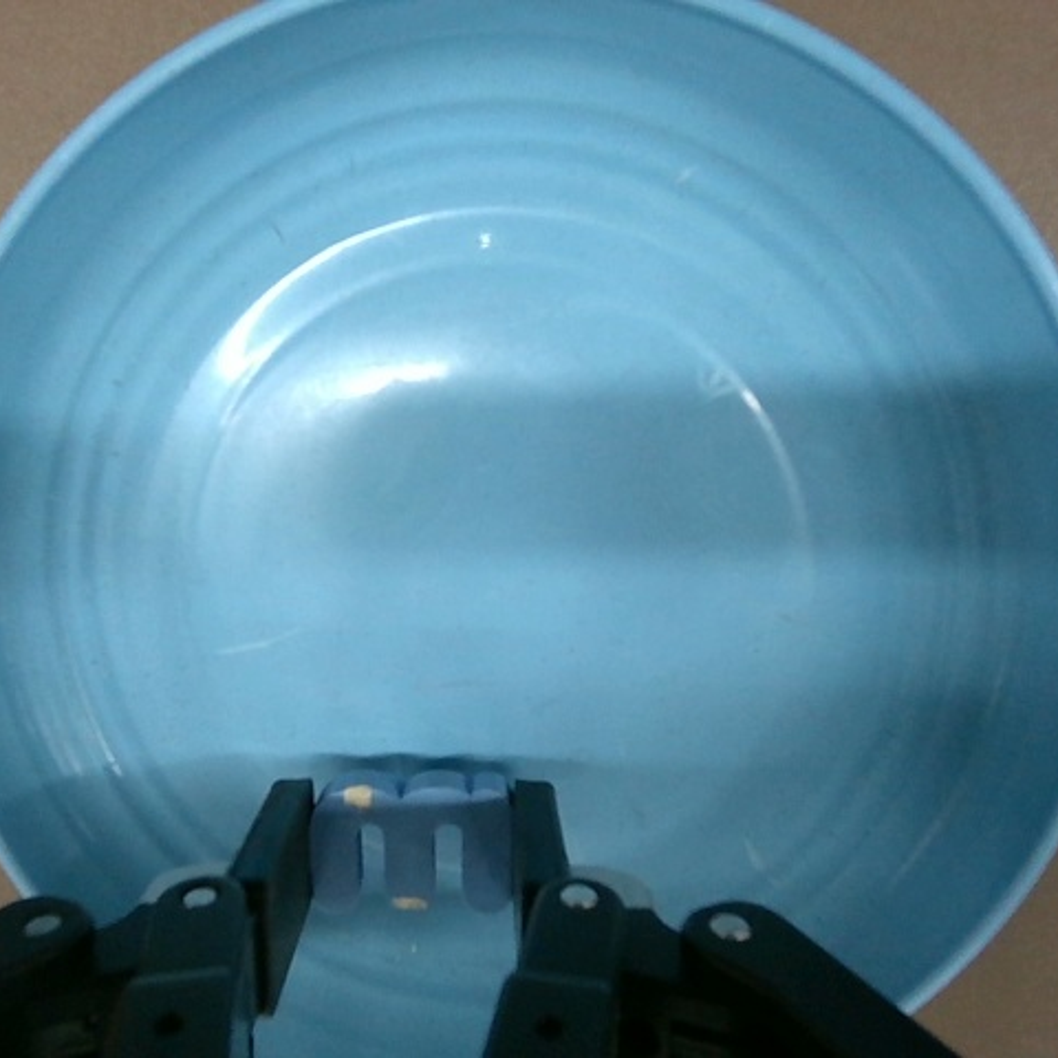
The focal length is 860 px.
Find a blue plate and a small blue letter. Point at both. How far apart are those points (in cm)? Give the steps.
Blue plate: pixel (479, 419), depth ≈ 15.6 cm
Small blue letter: pixel (404, 847), depth ≈ 15.3 cm
Offset across the image ≈ 7.8 cm
Depth offset = 15.6 - 15.3 = 0.3 cm
Total distance = √(offset across the image² + depth offset²) = √(7.8² + 0.3²) = 7.8 cm
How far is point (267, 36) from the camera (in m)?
0.128
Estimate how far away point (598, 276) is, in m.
0.149
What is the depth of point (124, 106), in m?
0.130
